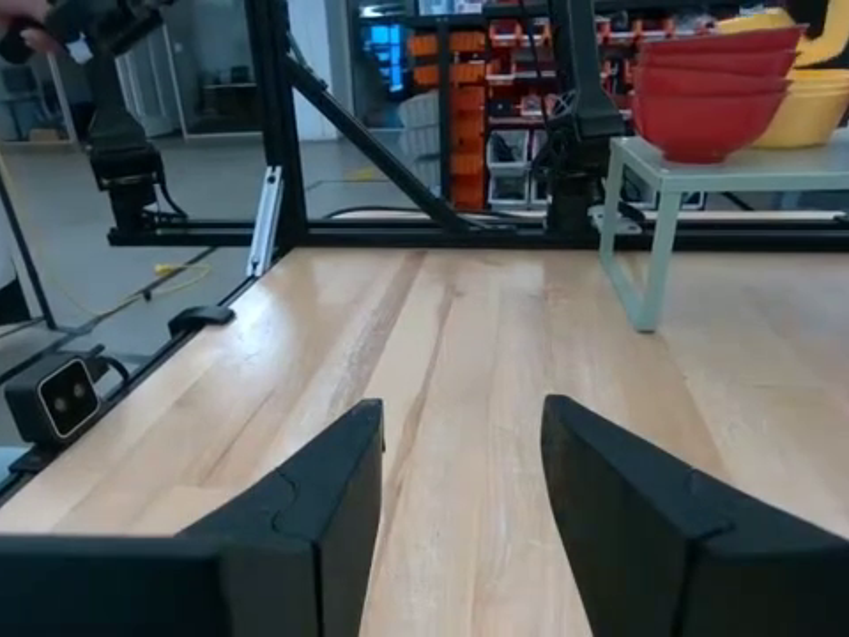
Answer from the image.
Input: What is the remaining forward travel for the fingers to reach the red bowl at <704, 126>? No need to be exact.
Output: About 15 inches.
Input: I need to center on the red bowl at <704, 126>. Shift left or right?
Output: Right, judging by the image.
